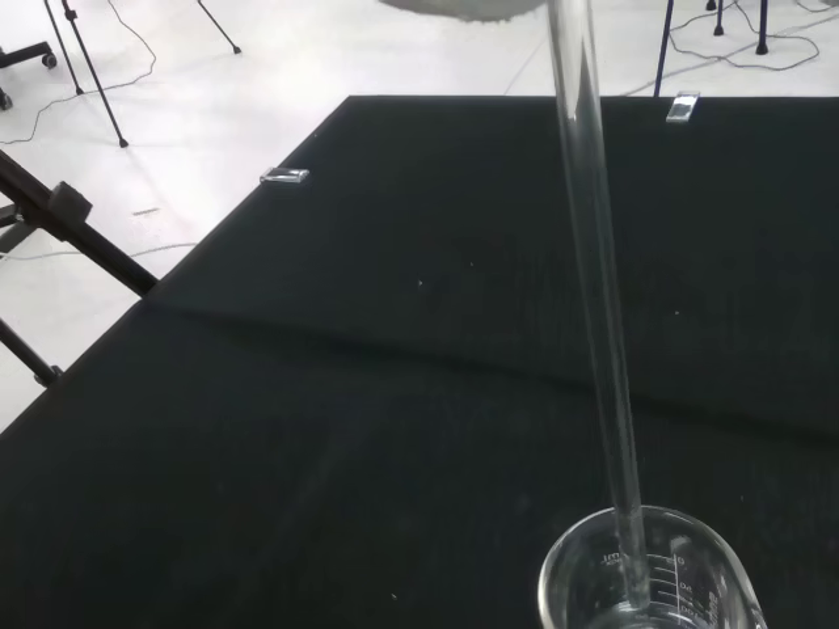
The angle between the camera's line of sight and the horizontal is 39°.
